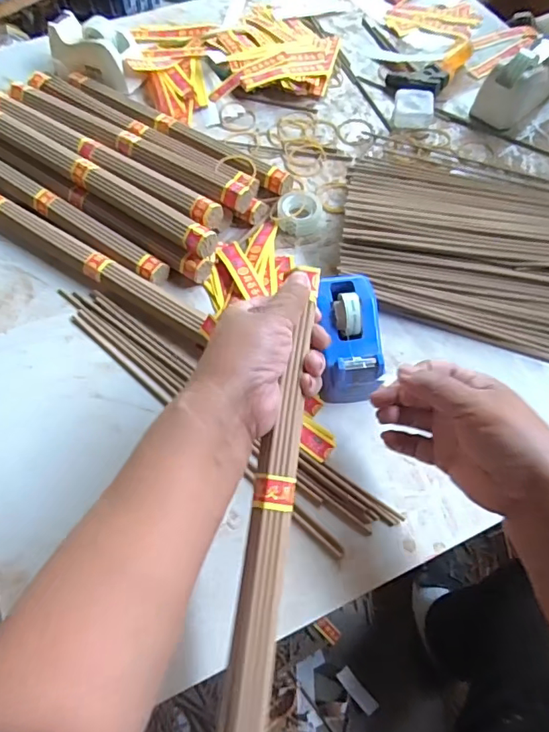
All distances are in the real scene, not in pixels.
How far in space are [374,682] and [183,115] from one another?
2.625 ft

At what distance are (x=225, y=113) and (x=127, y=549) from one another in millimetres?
539

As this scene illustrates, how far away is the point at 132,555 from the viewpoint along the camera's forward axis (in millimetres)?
246

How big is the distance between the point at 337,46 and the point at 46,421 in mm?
607

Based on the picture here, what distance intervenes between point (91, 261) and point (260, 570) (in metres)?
0.327

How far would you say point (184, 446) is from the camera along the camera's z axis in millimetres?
270

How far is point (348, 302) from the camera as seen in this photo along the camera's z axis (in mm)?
414

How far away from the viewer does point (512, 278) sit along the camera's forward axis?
46.8 centimetres

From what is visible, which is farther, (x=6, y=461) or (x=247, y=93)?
(x=247, y=93)

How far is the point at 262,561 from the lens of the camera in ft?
0.984

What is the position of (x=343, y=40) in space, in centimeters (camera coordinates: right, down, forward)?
(9.4, -44.4, 68.5)

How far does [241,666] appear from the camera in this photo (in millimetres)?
284

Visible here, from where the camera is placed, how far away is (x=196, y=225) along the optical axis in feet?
1.531

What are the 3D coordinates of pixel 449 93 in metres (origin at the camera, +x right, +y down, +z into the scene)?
(0.221, -0.343, 0.635)

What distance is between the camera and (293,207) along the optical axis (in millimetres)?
522

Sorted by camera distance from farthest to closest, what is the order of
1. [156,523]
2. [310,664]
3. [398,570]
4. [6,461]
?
1. [310,664]
2. [6,461]
3. [398,570]
4. [156,523]

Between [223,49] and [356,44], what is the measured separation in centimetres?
18.5

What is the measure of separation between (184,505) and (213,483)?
2.0cm

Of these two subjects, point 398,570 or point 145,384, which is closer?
point 398,570

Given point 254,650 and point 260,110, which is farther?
point 260,110

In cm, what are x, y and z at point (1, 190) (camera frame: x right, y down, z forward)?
(-28.8, -18.5, 53.1)

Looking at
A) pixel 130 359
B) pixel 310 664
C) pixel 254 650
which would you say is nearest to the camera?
pixel 254 650

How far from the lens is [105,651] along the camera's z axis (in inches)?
8.95
